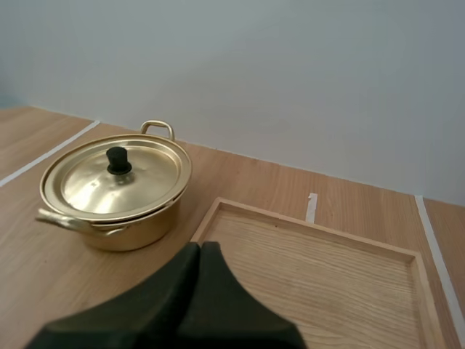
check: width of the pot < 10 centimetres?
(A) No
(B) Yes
A
